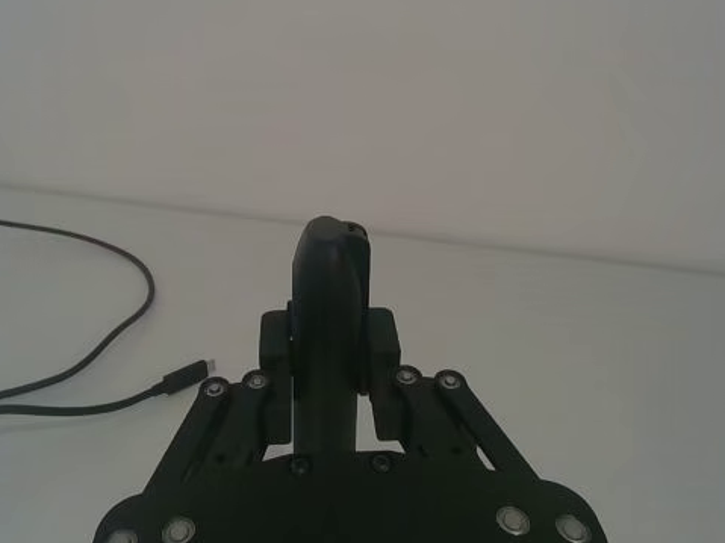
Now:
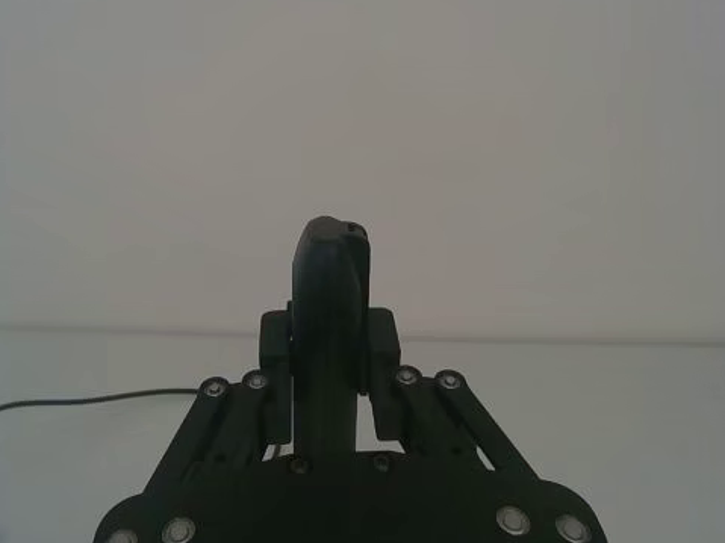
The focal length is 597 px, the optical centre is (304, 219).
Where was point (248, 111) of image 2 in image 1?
out of view
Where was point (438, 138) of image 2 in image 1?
[378, 11]
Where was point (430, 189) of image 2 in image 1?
[363, 67]
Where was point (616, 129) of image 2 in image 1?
[555, 28]
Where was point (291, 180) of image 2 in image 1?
[220, 37]
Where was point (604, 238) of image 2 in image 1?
[524, 140]
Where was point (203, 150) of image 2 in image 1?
out of view
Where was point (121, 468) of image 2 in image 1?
[5, 305]
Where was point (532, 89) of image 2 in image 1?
out of view
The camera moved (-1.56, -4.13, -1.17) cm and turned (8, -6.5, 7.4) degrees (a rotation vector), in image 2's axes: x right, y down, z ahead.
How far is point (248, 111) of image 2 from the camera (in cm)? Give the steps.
In image 1: out of view, so can't triangulate
Depth by eye ≈ 51.9 cm
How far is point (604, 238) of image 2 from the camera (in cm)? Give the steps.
In image 1: (524, 140)
Lens distortion: small
Without the rotation = (524, 140) rotated by (-8, 6.5, -7.4) degrees = (594, 189)
Shift in y = 189 - 238 = -49 px
Pixels from centre = 189 - 219 = -30 px
Depth = (focal length × move down - pixels from centre × move ahead) / shift = (597 × (-4.13) - (-30) × (-1.17)) / (-49) = (-2465.61 - 35.1) / (-49) = -2500.71 / (-49) = 51.0 cm
